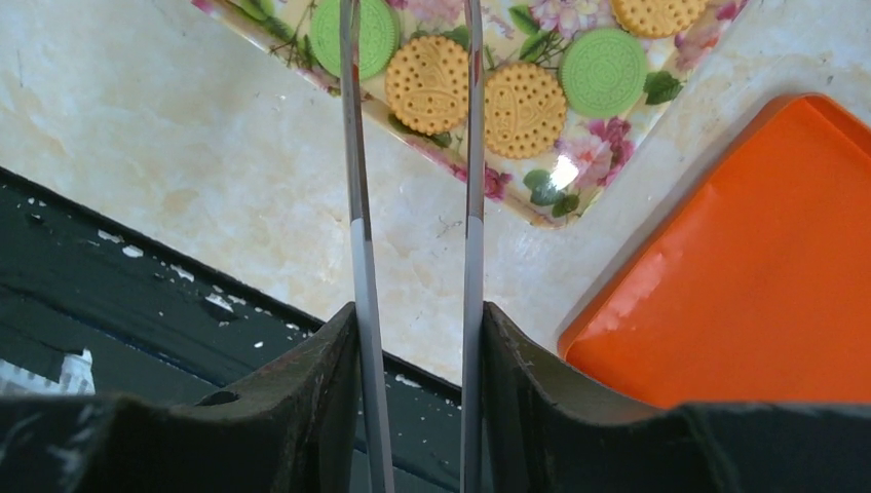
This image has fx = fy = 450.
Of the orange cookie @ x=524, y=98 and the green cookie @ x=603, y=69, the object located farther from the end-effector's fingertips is the green cookie.
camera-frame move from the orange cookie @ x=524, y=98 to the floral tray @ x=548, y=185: 0.019 metres to the right, 0.042 metres down and 0.025 metres forward
